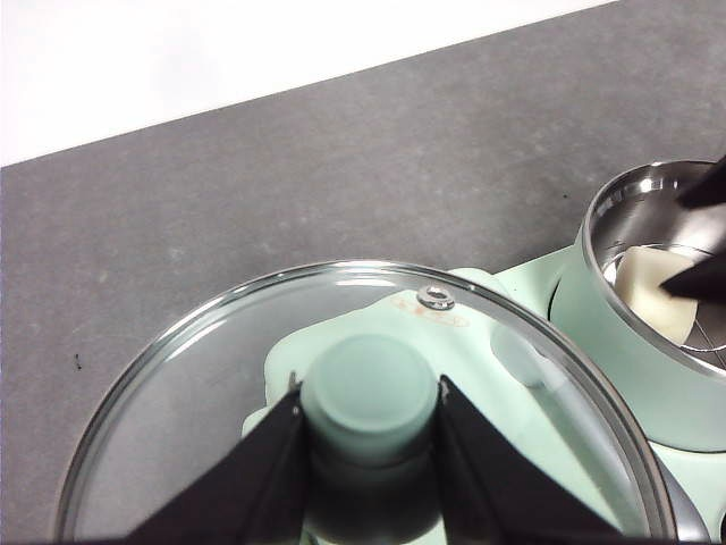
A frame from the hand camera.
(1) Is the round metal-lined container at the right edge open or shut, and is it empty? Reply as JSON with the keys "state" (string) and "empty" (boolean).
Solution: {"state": "open", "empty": false}
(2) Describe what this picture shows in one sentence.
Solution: A dark gripper is at a clear lid with a round pale green knob, above a pale green object on a grey surface, with an open metal-lined green pot holding a cream-coloured piece at the right.
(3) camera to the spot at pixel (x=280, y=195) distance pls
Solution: 516mm
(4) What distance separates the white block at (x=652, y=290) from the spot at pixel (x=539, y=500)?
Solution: 259mm
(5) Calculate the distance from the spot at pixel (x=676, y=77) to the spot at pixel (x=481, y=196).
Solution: 326mm
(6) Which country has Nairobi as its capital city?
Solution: Nairobi is the capital of Kenya.
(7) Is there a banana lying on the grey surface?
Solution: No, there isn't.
